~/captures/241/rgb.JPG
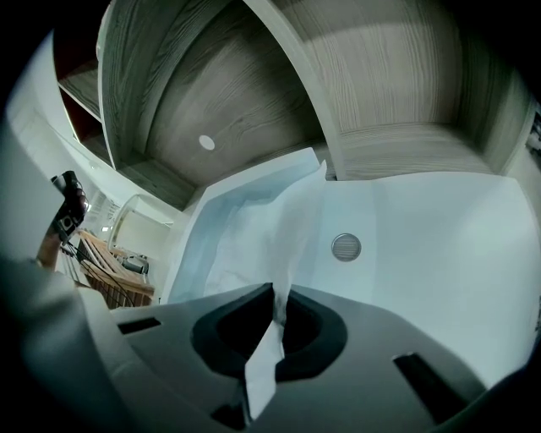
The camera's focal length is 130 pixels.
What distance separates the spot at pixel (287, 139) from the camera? 24.7 cm.
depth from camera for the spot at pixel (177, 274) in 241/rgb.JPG 16.4 cm.
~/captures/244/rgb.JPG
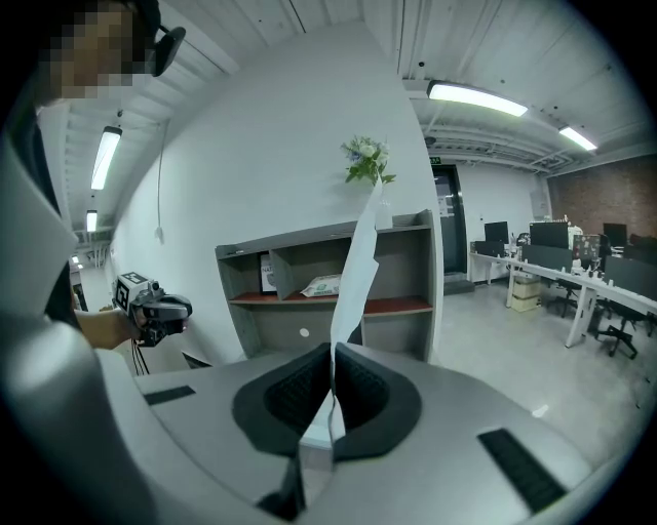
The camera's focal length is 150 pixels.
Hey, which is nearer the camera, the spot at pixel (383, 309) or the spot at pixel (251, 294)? The spot at pixel (383, 309).
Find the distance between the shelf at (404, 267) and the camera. 58.6 cm.
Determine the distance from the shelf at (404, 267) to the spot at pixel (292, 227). 50.1 cm.
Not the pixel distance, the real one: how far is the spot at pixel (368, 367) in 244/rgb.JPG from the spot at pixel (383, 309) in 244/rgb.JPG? 50.7 cm.
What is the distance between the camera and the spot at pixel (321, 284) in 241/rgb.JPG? 11.3 cm.
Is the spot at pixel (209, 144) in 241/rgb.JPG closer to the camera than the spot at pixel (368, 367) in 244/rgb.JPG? No.
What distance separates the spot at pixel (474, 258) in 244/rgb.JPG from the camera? 259.5 cm.
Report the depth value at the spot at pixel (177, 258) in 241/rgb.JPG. 18.5 cm.
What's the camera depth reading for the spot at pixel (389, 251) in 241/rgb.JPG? 9.2 cm.
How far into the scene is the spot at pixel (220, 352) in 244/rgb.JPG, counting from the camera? 97.1 cm.
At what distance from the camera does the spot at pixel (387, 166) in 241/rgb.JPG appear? 12.1 cm.
